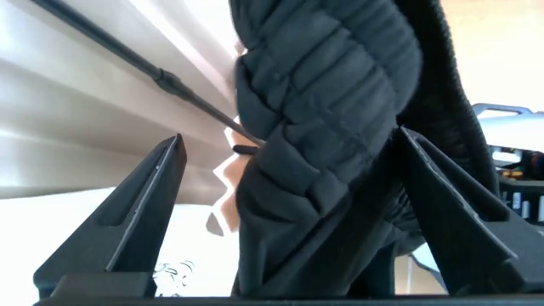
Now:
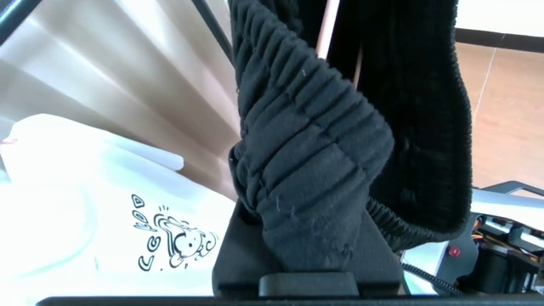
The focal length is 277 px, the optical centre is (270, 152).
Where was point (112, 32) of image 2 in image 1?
out of view
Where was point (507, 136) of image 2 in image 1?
[459, 55]
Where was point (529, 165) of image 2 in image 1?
[485, 80]
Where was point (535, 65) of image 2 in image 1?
out of view
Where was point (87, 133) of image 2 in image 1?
out of view
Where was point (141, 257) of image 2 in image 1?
out of view
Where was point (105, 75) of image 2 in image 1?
out of view
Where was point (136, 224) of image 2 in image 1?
out of view
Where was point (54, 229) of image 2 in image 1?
out of view
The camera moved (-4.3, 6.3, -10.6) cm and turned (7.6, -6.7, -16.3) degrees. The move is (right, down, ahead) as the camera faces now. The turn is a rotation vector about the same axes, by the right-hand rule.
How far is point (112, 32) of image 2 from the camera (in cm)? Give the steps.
In image 1: out of view, so can't triangulate
Estimated depth ≈ 56.0 cm
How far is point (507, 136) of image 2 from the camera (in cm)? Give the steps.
In image 1: (459, 55)
Lens distortion: small
With the camera's turn undone = (459, 55) rotated by (-7.6, 6.7, 16.3) degrees = (521, 152)
Parallax in y = 152 - 136 = 16 px
Pixels from centre = 152 - 152 = 0 px
Depth = (focal length × move down - pixels from centre × move ahead) / parallax = (277 × 6.3 - 0 × (-10.6)) / 16 = (1745.1 - 0) / 16 = 1745.1 / 16 = 109.1 cm
